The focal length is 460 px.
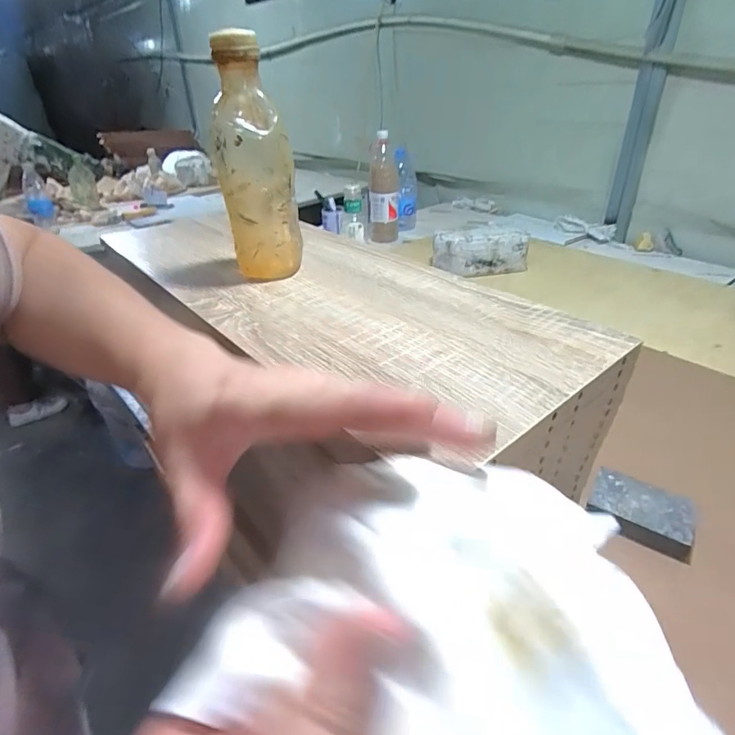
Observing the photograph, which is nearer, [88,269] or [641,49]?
[88,269]

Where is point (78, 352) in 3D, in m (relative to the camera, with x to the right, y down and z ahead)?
(-0.173, -0.009, 0.277)

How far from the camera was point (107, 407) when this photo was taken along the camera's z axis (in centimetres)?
179.1

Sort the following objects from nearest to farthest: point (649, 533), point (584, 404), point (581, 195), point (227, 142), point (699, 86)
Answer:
point (584, 404) < point (227, 142) < point (649, 533) < point (699, 86) < point (581, 195)

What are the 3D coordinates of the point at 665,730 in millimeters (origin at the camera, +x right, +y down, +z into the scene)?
(100, 121, 157)

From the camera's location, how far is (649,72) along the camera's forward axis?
1182 millimetres

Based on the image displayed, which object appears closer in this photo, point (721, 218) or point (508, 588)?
point (508, 588)

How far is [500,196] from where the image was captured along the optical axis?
170.2cm

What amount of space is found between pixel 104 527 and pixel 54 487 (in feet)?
0.907

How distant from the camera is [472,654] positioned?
6.17 inches

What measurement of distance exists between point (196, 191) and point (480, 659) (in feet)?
7.777

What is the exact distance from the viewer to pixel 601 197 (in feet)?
4.735

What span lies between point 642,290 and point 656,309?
0.106 m

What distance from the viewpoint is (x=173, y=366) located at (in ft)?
0.791

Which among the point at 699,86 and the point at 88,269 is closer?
the point at 88,269

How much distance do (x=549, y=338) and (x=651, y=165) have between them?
1.221m

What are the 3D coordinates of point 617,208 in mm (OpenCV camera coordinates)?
(762, -486, 1409)

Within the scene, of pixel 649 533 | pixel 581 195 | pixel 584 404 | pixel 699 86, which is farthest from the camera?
pixel 581 195

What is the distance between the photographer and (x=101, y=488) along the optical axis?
208.8 centimetres

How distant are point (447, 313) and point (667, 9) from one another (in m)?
1.263

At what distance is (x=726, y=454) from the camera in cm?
57.9

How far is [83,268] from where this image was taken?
0.333 metres

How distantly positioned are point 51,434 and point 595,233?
2580mm
